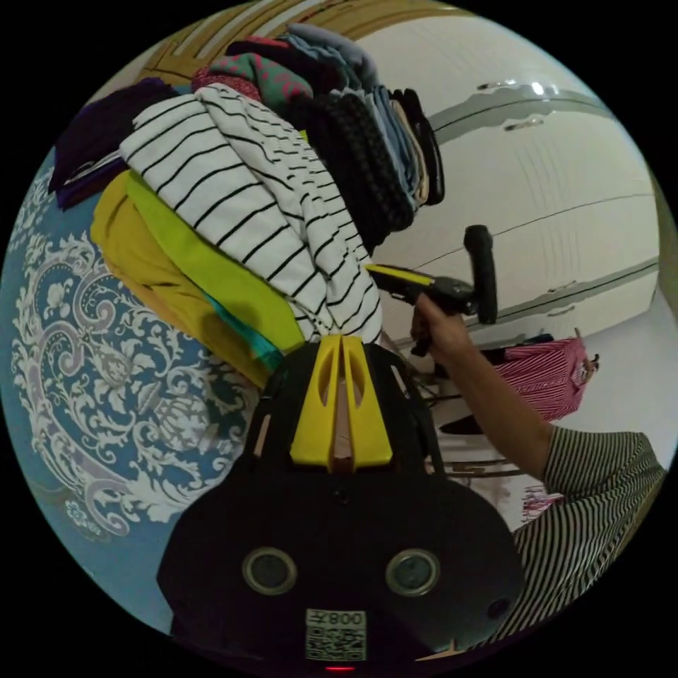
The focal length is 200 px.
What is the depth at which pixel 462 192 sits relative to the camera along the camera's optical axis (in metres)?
0.765

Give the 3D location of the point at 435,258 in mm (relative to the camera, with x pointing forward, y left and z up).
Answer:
(1062, -572, 530)

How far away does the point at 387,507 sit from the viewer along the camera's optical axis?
4.4 centimetres

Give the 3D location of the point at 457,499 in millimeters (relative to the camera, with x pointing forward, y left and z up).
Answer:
(43, -36, -47)

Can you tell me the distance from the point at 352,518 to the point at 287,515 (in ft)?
0.058

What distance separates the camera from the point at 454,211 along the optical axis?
0.849 m

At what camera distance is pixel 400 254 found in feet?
3.743

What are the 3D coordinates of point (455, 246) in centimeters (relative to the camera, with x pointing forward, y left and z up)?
(96.3, -66.8, 57.4)

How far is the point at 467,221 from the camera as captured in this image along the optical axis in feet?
2.802

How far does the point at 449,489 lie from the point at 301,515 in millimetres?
45

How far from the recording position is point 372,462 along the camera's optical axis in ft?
0.203

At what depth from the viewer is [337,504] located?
0.045 m

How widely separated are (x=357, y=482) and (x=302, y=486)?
16 millimetres

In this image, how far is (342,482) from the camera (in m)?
0.051

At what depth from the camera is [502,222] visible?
76.8 centimetres
